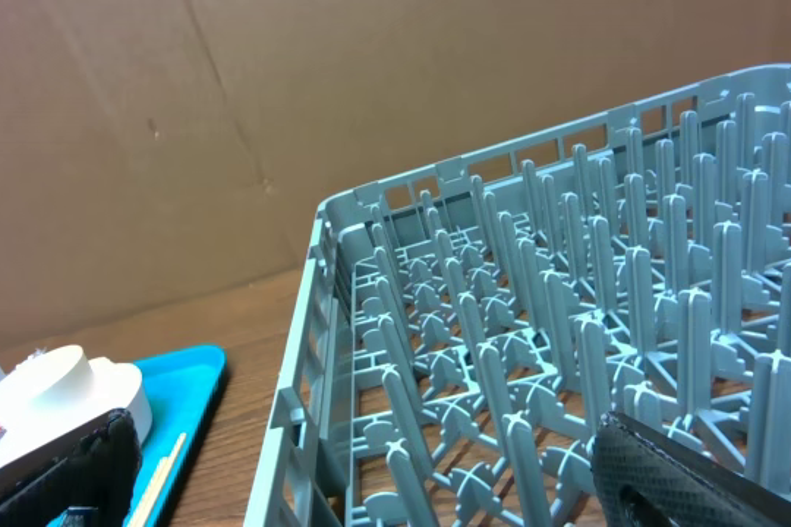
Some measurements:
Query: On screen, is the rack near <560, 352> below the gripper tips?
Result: No.
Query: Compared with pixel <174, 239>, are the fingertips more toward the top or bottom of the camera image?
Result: The fingertips are closer to the bottom edge than pixel <174, 239>.
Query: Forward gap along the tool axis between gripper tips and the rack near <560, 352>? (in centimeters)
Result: Roughly 18.6 centimetres.
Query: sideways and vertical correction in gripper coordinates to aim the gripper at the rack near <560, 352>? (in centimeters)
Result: You'd move 12.7 centimetres to the right and 11.1 centimetres down.
